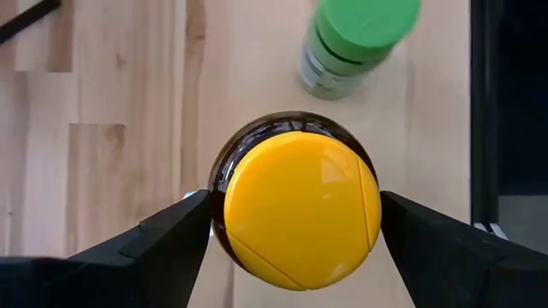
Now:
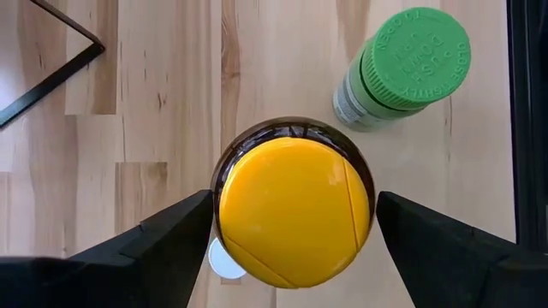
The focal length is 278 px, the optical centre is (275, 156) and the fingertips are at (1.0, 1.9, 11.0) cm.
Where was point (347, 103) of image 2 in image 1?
[308, 66]
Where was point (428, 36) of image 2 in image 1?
out of view
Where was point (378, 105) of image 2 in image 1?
[338, 60]
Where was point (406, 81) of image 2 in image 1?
[361, 30]
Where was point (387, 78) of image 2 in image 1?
[344, 29]
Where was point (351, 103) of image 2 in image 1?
[312, 64]
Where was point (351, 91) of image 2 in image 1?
[311, 52]
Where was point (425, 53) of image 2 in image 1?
out of view
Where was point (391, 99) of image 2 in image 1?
[350, 50]
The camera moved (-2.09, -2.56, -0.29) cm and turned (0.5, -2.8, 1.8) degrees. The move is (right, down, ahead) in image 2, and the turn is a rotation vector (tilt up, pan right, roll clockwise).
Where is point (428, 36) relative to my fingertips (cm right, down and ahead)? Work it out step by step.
In image 1: out of view, so can't triangulate
Estimated depth ~ 12.6 cm
Right of the camera = (x - centre x) * depth / focal length = (428 - 275) * 12.6 / 278 = 6.9 cm
Down from the camera = (y - centre y) * depth / focal length = (36 - 156) * 12.6 / 278 = -5.4 cm
Offset = (right, down, depth) - fingertips = (6.9, -5.4, 12.6) - (1.0, 1.9, 11.0) = (5.9, -7.3, 1.6) cm
Between the fingers? no
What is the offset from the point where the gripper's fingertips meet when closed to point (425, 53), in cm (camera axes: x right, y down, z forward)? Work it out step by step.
In image 1: out of view, so can't triangulate
Estimated depth ~ 12.6 cm
Right of the camera = (x - centre x) * depth / focal length = (425 - 275) * 12.6 / 278 = 6.8 cm
Down from the camera = (y - centre y) * depth / focal length = (53 - 156) * 12.6 / 278 = -4.7 cm
Offset = (right, down, depth) - fingertips = (6.8, -4.7, 12.6) - (1.0, 1.9, 11.0) = (5.8, -6.6, 1.6) cm
Between the fingers? no
